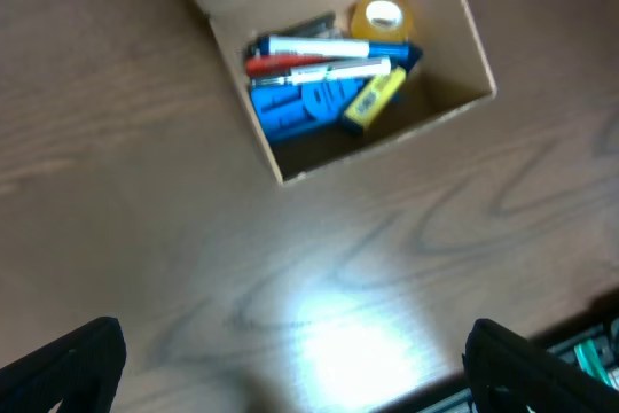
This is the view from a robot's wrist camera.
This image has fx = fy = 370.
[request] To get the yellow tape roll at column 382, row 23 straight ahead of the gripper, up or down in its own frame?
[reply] You'd move up.
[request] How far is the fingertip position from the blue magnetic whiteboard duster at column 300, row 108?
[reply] 29.5 cm, roughly.
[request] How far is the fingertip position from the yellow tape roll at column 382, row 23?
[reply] 35.0 cm, roughly.
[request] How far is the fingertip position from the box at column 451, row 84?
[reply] 33.0 cm, roughly.
